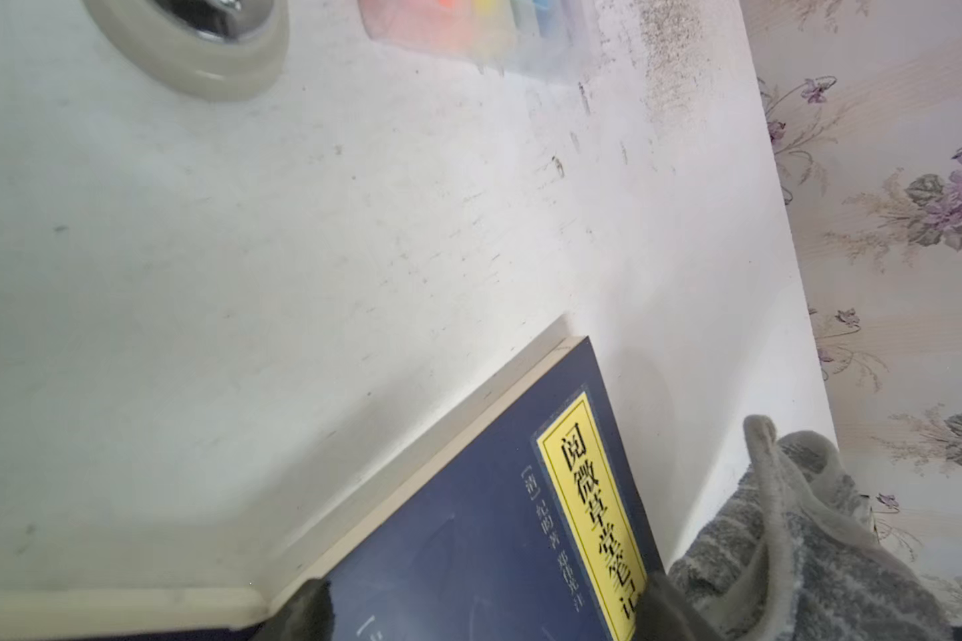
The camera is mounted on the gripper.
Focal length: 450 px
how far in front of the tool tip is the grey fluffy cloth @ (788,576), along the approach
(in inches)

1.7 inches.

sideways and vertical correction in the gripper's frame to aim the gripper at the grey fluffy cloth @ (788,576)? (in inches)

4.1 inches right and 1.9 inches down.

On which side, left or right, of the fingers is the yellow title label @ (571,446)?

Right.

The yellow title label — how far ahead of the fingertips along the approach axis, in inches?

2.6 inches.

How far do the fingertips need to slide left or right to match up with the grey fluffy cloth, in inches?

4.1 inches right.

